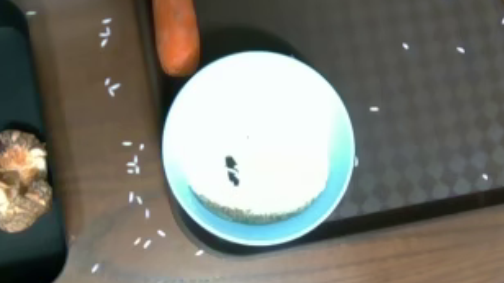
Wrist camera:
| the white bowl at (257, 148) observed depth | 362 mm. |
| width (the white bowl at (257, 148)) | 120 mm. |
